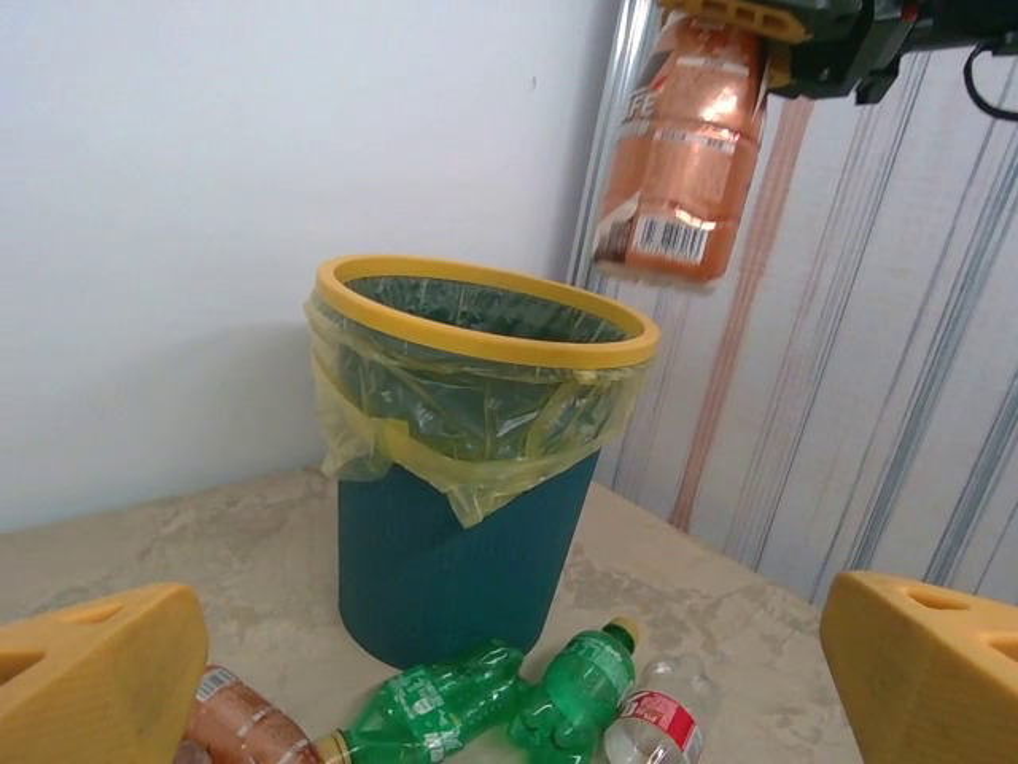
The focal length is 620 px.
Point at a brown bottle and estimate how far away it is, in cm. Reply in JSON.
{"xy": [687, 150], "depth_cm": 24.5}
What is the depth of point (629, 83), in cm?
86.4
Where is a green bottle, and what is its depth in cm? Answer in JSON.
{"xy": [560, 723], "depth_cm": 42.2}
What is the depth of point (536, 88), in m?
0.872
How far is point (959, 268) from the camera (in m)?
0.623
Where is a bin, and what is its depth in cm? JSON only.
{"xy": [485, 381], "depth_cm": 39.0}
